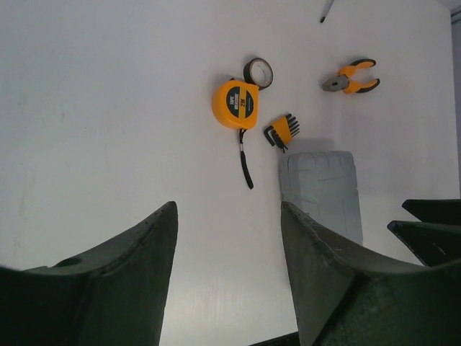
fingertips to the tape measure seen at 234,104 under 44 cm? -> Yes.
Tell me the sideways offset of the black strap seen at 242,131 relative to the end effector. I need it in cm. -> Right 1.6 cm.
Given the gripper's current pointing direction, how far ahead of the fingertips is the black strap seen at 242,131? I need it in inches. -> 7.6 in.
